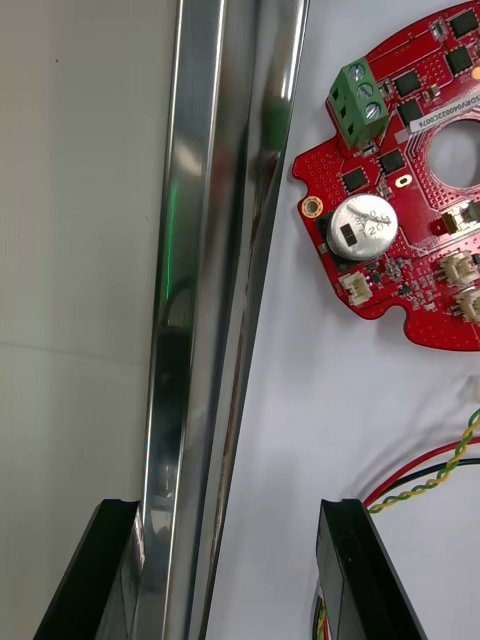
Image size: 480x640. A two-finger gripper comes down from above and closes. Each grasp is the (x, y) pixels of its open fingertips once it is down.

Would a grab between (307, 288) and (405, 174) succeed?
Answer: Yes

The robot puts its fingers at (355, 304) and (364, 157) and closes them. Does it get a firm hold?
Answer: Yes

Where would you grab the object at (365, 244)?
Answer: [[315, 173], [397, 292]]

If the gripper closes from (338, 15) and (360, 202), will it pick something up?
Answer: No

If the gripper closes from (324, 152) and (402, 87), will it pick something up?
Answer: Yes

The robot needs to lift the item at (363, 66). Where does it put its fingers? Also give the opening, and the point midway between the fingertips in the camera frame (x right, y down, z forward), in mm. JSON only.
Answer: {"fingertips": [[299, 140], [413, 81]], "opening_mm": 32, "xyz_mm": [32, -55, 102]}

